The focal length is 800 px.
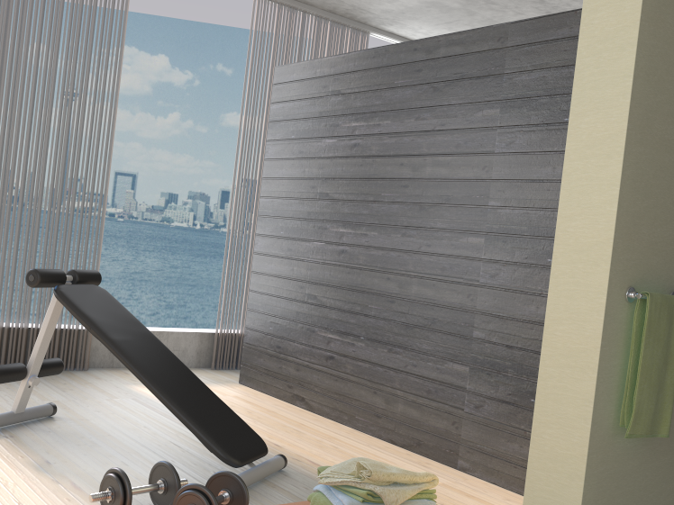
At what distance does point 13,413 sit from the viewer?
364cm

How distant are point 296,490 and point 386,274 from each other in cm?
146

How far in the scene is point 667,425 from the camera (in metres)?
2.42

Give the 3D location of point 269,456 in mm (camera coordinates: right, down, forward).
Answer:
(-308, 937, 3650)

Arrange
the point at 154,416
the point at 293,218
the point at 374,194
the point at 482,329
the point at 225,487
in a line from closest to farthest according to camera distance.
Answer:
the point at 225,487
the point at 482,329
the point at 154,416
the point at 374,194
the point at 293,218

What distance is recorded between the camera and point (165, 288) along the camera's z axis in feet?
111

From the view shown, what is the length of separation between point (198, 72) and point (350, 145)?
101ft

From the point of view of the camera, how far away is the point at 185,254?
3401cm

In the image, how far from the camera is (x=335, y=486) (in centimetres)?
296

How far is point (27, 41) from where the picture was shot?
4.78m

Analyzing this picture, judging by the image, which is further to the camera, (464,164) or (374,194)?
(374,194)

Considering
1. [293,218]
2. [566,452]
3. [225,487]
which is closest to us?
[566,452]

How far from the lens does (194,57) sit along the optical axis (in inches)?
1333

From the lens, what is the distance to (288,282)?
16.4ft

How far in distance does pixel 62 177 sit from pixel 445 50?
2.50m

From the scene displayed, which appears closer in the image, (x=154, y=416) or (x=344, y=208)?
(x=154, y=416)

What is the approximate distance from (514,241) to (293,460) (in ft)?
4.66

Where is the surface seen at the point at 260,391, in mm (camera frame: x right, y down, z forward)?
(-492, 896, 5149)

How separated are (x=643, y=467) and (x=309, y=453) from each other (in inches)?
67.6

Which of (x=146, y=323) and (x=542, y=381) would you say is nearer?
(x=542, y=381)

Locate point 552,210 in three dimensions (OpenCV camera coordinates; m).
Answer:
(0.95, -0.19, 3.52)

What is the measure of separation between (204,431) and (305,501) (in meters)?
0.48

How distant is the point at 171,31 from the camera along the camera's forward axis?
33694 mm
